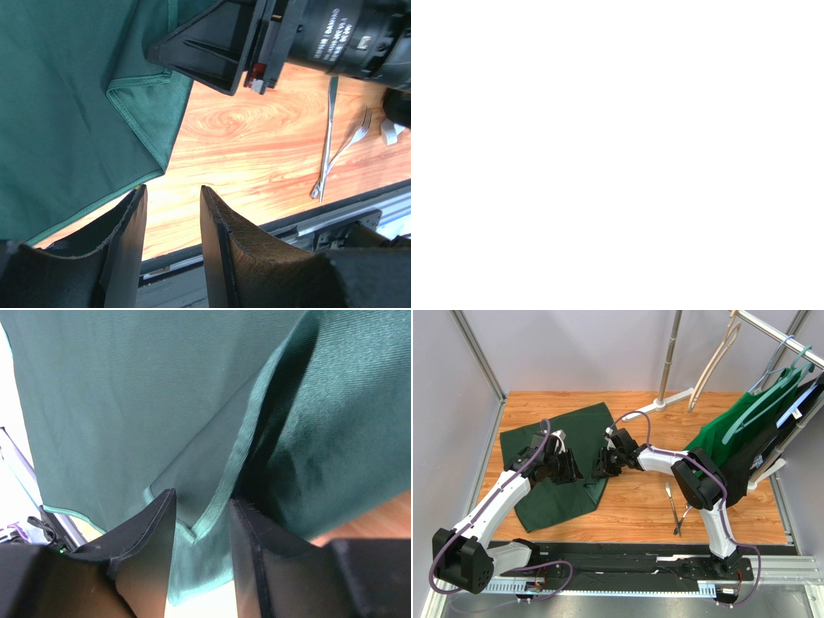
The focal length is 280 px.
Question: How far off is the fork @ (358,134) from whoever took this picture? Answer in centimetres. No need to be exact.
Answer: 45 centimetres.

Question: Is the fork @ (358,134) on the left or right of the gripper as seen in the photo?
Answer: Right.

